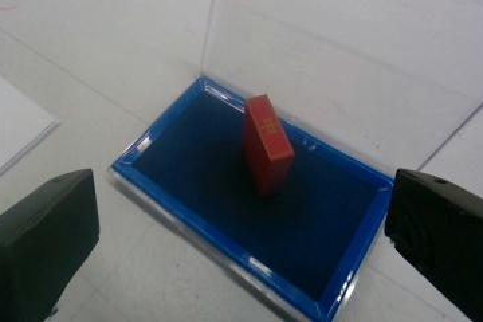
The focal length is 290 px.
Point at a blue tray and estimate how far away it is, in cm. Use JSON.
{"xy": [158, 137], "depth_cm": 17.1}
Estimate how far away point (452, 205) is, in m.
0.068
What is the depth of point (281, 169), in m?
0.124
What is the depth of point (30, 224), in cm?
6.0
